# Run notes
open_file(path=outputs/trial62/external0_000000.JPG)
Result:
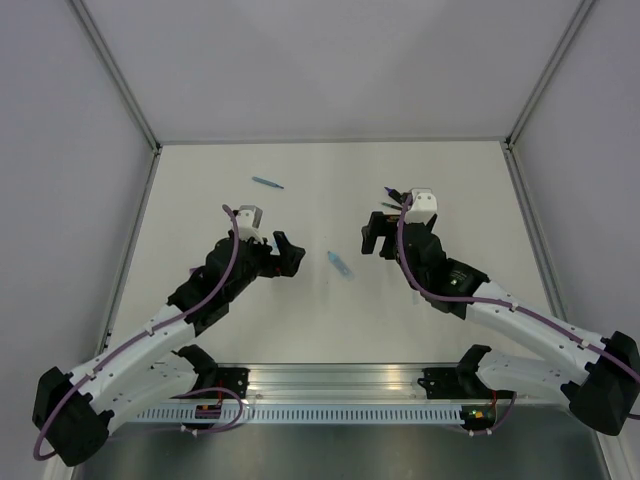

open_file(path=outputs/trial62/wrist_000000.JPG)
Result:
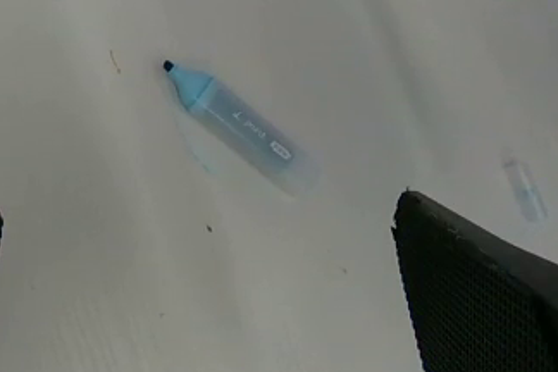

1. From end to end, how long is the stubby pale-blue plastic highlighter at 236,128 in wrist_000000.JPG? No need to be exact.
roughly 4 in
